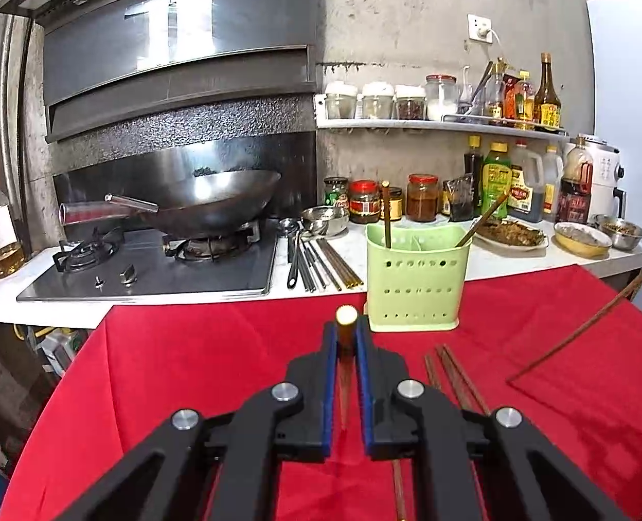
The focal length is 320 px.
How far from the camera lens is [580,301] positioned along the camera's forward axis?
0.44 m

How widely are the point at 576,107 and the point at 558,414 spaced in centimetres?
115.9

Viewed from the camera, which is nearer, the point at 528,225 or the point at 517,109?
the point at 517,109

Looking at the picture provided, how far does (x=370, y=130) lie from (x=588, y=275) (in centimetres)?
69.0

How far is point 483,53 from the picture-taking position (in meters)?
0.74

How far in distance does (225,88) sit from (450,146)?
2.221ft

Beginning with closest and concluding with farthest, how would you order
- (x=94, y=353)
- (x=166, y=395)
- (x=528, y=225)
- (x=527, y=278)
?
(x=166, y=395)
(x=94, y=353)
(x=527, y=278)
(x=528, y=225)

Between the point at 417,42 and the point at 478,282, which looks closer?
the point at 478,282

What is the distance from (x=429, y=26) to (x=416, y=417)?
39.69 inches

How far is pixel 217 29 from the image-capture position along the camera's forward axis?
639 millimetres

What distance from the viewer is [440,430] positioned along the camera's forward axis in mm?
61

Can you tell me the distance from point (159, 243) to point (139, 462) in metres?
0.85

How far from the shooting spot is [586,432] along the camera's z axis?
0.716 ft

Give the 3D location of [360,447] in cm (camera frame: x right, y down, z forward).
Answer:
(3.6, 18.5, 27.3)

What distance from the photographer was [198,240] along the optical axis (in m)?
0.70

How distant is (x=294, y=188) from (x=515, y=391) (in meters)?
0.76

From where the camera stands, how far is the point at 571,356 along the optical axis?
1.079 ft

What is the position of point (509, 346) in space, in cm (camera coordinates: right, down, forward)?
(26.2, 12.3, 37.7)

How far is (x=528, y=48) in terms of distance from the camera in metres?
0.72

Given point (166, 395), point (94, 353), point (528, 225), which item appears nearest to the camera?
point (166, 395)

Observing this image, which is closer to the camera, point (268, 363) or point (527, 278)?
point (268, 363)

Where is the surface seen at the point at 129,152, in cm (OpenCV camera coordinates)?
(-59.7, -32.5, 80.8)

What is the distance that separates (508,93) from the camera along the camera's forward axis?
28.86 inches
